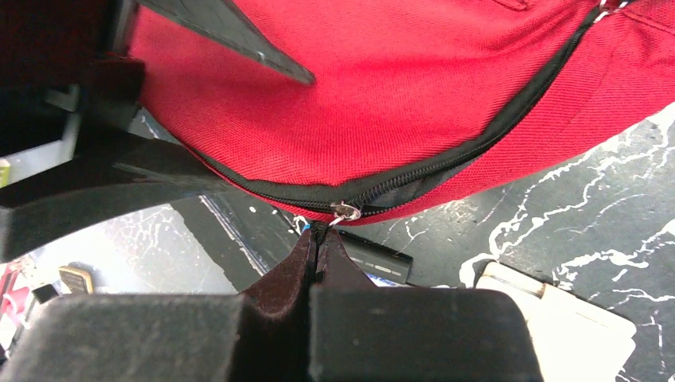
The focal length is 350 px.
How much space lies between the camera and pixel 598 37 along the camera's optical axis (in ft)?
0.53

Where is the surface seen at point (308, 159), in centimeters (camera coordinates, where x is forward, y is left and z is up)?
(15.1, 1.3, 1.5)

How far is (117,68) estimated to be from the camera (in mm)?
147

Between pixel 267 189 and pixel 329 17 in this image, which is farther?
pixel 329 17

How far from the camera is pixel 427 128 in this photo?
0.16 meters

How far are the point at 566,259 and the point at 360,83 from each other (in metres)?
0.21

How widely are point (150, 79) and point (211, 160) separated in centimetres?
6.0

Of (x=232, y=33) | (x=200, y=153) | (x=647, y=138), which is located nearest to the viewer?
(x=232, y=33)

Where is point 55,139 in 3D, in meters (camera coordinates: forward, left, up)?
(0.140, 0.116, 0.023)

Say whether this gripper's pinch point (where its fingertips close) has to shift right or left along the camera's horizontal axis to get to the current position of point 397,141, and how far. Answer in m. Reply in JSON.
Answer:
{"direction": "right", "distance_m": 0.034}

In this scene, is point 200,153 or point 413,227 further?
point 413,227

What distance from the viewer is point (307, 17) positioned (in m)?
0.17

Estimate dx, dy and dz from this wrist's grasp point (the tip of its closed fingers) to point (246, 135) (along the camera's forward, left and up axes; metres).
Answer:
(0.008, 0.034, 0.045)

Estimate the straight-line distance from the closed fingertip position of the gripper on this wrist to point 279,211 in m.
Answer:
0.21

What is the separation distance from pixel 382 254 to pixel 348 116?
0.574 feet

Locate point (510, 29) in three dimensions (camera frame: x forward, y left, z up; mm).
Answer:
(164, -83, 79)

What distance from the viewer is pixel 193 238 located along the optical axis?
1.389 ft

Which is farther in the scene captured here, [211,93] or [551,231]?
[551,231]

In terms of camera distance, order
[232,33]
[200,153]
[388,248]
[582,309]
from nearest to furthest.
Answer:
[232,33], [200,153], [582,309], [388,248]

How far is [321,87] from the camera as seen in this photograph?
17.0cm

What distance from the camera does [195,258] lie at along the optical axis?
16.92 inches

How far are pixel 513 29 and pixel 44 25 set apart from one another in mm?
185

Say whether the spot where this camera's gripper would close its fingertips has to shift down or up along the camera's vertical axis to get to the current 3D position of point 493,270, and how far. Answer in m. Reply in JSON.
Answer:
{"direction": "down", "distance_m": 0.043}

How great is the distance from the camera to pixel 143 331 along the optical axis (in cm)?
3.1

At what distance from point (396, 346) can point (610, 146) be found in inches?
10.57

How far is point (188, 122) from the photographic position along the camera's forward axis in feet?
0.54
